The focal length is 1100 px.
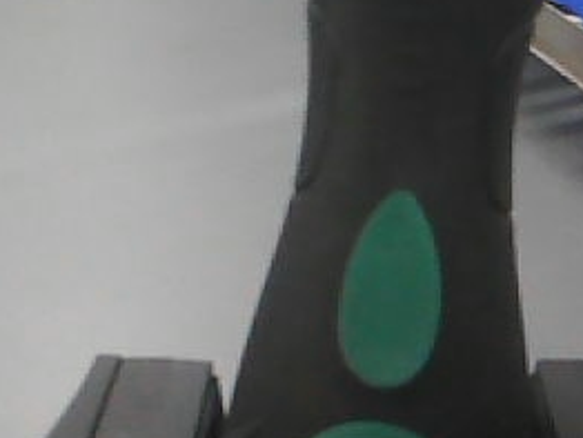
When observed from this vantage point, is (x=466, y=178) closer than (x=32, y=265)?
Yes

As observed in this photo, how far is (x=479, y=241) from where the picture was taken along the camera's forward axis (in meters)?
0.100

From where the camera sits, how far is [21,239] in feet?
6.706

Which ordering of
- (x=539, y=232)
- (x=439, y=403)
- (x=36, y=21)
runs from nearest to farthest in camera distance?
(x=439, y=403)
(x=539, y=232)
(x=36, y=21)

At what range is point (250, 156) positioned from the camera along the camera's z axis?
224.2cm

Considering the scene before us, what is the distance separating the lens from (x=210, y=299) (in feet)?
6.142

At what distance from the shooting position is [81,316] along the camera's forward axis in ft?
6.099

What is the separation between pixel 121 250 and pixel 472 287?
1931 mm

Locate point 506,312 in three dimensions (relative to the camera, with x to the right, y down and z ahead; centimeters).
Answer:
(2.0, 0.9, 10.1)

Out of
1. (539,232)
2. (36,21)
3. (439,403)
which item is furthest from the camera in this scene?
(36,21)

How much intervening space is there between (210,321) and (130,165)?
0.523m

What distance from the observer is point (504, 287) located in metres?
0.102

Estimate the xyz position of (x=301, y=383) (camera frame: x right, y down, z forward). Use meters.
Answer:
(0.001, 0.015, 0.100)

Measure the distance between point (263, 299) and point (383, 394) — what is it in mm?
15

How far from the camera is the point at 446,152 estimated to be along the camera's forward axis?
0.099 metres

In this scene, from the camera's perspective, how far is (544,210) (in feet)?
6.664

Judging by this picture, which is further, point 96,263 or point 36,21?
point 36,21

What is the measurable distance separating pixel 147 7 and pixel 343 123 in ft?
9.353

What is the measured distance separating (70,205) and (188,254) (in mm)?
293

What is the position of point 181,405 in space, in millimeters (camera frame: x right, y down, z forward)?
(-10, 17, 104)

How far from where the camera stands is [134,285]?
6.290 ft

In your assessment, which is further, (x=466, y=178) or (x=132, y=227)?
(x=132, y=227)
